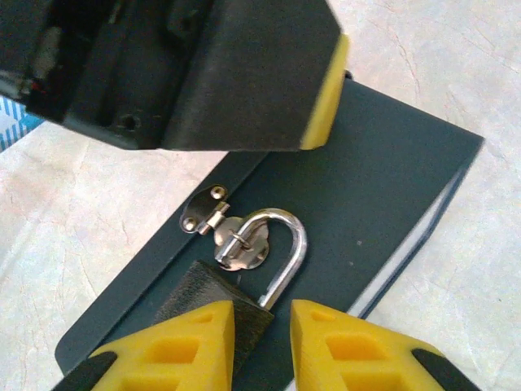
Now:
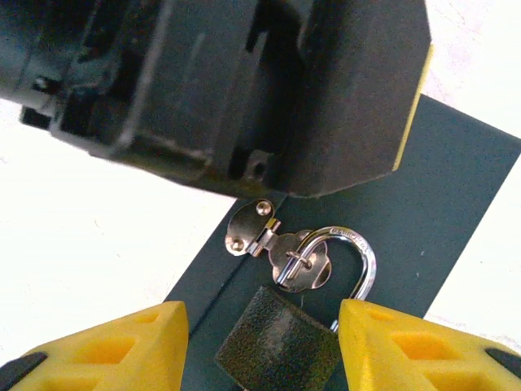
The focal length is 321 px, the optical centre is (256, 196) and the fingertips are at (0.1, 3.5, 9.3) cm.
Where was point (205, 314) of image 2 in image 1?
[149, 289]
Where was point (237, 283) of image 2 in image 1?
[183, 259]
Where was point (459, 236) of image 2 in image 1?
[398, 229]
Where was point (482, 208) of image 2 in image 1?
[426, 202]
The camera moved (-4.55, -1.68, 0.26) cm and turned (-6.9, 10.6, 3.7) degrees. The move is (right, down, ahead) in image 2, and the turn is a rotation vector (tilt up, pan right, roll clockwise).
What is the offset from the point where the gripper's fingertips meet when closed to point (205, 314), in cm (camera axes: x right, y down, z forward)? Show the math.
In image 1: (149, 289)
Lens distortion: small
With the camera's turn undone = (149, 289) rotated by (6.9, -10.6, -3.7) degrees = (88, 263)
Disparity in x = 88 - 205 = -117 px
Pixels from centre = 88 - 256 = -168 px
Depth = (focal length * move right - pixels from centre * move ahead) / disparity = (321 * (-4.55) - (-168) * 0.26) / (-117) = (-1460.55 - (-43.68)) / (-117) = -1416.87 / (-117) = 12.1 cm
Right of the camera = (x - centre x) * depth / focal length = (205 - 256) * 12.1 / 321 = -1.9 cm
Down from the camera = (y - centre y) * depth / focal length = (314 - 196) * 12.1 / 321 = 4.4 cm
From the fingertips = (right, down, depth) - fingertips = (-1.9, 4.4, 12.1) - (0.1, 3.5, 9.3) = (-2.0, 0.9, 2.8) cm
Between the fingers? no
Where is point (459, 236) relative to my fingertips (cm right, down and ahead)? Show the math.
In image 1: (398, 229)
Lens distortion: small
With the camera's turn undone = (398, 229) rotated by (6.9, -10.6, -3.7) degrees = (332, 183)
Disparity in x = 332 - 459 = -127 px
Pixels from centre = 332 - 256 = 76 px
Depth = (focal length * move right - pixels from centre * move ahead) / disparity = (321 * (-4.55) - 76 * 0.26) / (-127) = (-1460.55 - 19.76) / (-127) = -1480.31 / (-127) = 11.7 cm
Right of the camera = (x - centre x) * depth / focal length = (459 - 256) * 11.7 / 321 = 7.4 cm
Down from the camera = (y - centre y) * depth / focal length = (236 - 196) * 11.7 / 321 = 1.5 cm
From the fingertips = (right, down, depth) - fingertips = (7.4, 1.5, 11.7) - (0.1, 3.5, 9.3) = (7.3, -2.0, 2.4) cm
Between the fingers? no
